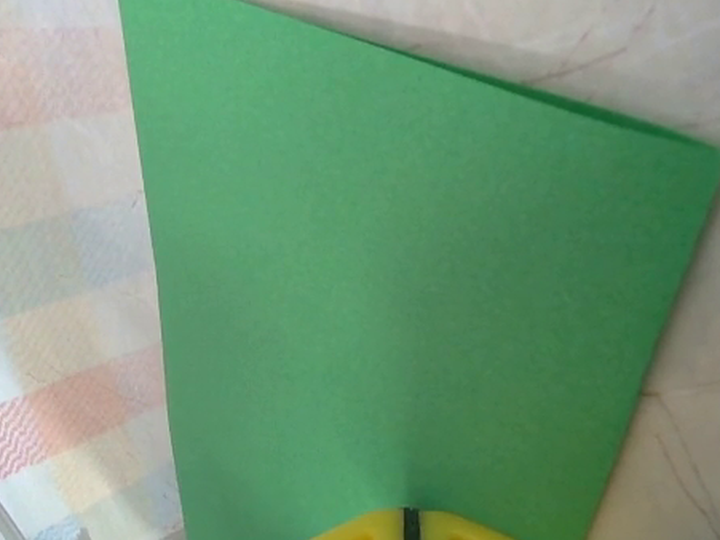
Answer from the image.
Relative to the camera, the spot at <126, 339> is deeper than the spot at <541, 521> by ninety millimetres.
In camera coordinates, the spot at <551, 67> has a depth of fifty-five millimetres.
Of the spot at <66, 389> and the spot at <591, 374>, the camera is closer to the spot at <591, 374>.
The depth of the spot at <425, 368> is seventy-eight millimetres.
The distance between the lens and the spot at <482, 333> is sixty-nine millimetres.
